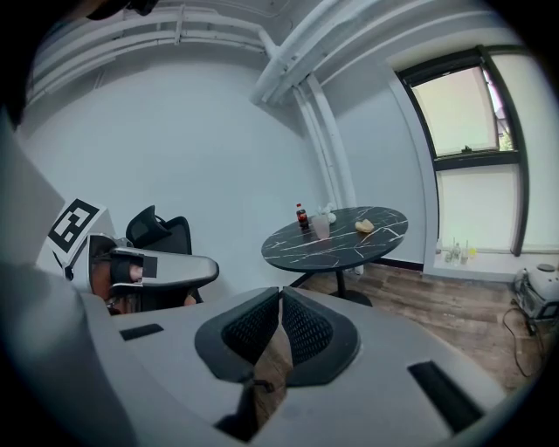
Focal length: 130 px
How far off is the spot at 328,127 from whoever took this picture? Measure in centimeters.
That's 91.3cm.
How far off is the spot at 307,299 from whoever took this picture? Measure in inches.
Looks like 3.3in.
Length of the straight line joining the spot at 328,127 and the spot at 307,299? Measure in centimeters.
Roughly 124.4cm in a straight line.
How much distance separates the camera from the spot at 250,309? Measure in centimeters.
Around 7.1cm.
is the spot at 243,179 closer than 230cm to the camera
Yes
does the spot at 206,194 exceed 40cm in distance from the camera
Yes
